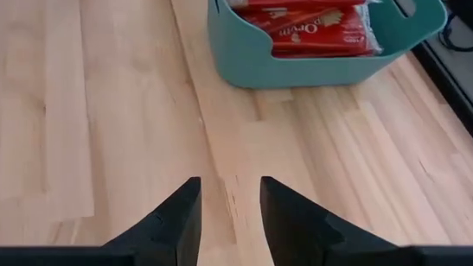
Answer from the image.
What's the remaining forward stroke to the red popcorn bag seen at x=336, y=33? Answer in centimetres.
25.5 centimetres.

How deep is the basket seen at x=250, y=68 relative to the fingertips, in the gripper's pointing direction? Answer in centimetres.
25.0 centimetres.

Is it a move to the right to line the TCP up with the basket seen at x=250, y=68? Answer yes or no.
Yes.

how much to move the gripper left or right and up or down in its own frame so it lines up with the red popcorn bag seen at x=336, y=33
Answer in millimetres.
141 millimetres to the right, 57 millimetres up.

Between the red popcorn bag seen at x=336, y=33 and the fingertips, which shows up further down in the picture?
The fingertips.

